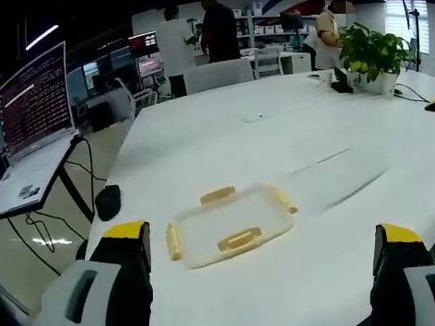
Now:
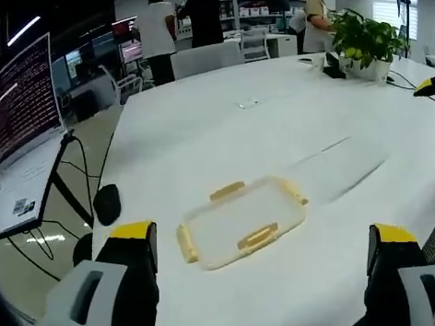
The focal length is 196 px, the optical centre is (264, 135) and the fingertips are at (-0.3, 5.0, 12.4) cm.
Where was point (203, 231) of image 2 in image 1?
[192, 233]
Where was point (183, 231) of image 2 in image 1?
[172, 230]
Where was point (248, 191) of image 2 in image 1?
[238, 197]
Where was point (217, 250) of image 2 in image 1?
[201, 251]
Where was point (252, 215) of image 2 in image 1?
[239, 220]
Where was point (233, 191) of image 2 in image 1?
[224, 196]
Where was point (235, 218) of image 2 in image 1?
[223, 222]
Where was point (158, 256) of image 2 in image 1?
[152, 256]
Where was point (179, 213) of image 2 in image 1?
[171, 213]
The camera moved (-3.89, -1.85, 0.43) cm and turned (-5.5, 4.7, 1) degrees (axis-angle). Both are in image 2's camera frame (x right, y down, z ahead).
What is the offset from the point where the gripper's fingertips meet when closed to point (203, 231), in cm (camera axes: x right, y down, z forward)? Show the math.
Same point in image 1: (192, 233)
Lens distortion: too large to triangulate
Depth ≈ 25.8 cm
Right of the camera ≈ -9.2 cm
Down from the camera ≈ 14.4 cm
Offset = (right, down, depth) − fingertips = (-9.2, 14.4, 25.8) − (-0.3, 5.0, 12.4) = (-8.9, 9.4, 13.4) cm
Would the fingertips close on that exact spot? no
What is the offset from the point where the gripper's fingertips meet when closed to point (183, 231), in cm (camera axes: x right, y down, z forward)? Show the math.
Same point in image 1: (172, 230)
Lens distortion: too large to triangulate
Depth ≈ 24.6 cm
Right of the camera ≈ -12.0 cm
Down from the camera ≈ 14.2 cm
Offset = (right, down, depth) − fingertips = (-12.0, 14.2, 24.6) − (-0.3, 5.0, 12.4) = (-11.7, 9.2, 12.2) cm
Would the fingertips close on that exact spot? no
